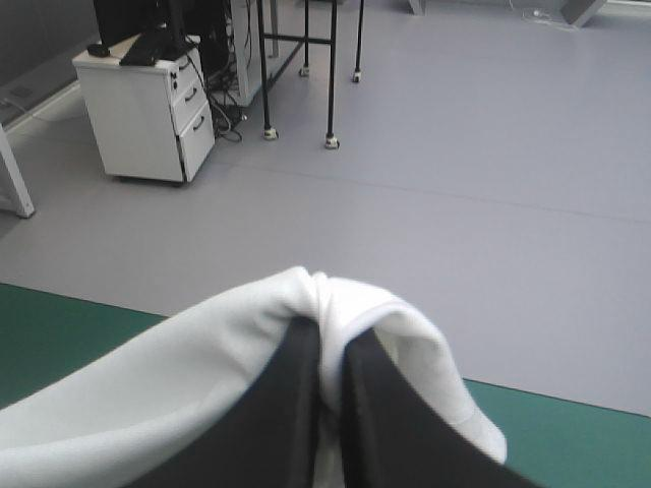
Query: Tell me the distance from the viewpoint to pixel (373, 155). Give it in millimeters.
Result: 2549
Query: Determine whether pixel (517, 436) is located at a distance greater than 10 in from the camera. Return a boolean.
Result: true
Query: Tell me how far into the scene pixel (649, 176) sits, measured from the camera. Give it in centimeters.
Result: 240.1
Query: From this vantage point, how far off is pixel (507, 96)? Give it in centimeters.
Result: 302.3
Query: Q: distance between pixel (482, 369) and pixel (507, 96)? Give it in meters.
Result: 1.992
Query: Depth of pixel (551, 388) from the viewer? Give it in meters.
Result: 1.504
